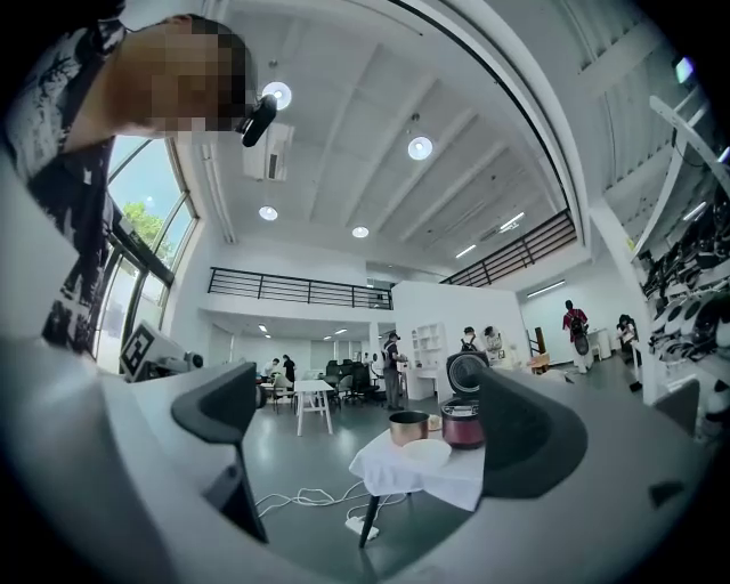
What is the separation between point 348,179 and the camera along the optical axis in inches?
194.58

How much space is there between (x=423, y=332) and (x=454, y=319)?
0.961 metres

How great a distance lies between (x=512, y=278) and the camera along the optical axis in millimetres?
3726

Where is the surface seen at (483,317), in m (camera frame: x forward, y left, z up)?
(3.246, -2.584, -0.667)

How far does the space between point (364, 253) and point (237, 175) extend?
5.249 metres

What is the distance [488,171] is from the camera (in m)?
4.332

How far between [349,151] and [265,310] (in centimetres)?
510.4

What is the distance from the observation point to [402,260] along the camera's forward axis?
769.9cm

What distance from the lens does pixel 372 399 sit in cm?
412.7

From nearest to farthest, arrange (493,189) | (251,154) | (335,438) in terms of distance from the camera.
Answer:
1. (335,438)
2. (251,154)
3. (493,189)

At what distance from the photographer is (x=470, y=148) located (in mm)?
3818

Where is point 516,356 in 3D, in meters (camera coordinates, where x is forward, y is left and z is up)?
(2.450, -2.849, -1.301)

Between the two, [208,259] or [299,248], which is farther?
[299,248]

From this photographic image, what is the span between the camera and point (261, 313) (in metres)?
4.402

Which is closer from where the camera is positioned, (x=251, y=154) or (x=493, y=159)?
(x=251, y=154)

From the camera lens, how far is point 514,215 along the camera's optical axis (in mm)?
5706

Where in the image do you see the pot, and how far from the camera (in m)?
(408, 427), 0.708 m

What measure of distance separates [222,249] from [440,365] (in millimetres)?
7312
